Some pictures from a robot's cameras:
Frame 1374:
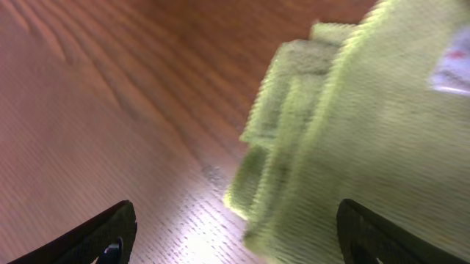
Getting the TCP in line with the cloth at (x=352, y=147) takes 63 millimeters right and 11 millimeters up.
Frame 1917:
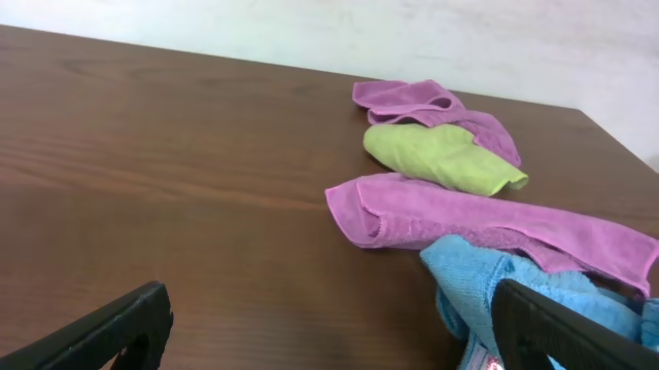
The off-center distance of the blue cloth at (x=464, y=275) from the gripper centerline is 89 millimeters right.
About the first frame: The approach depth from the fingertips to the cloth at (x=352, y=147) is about 38 millimeters.
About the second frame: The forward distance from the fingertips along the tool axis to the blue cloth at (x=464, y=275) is 100 millimeters.
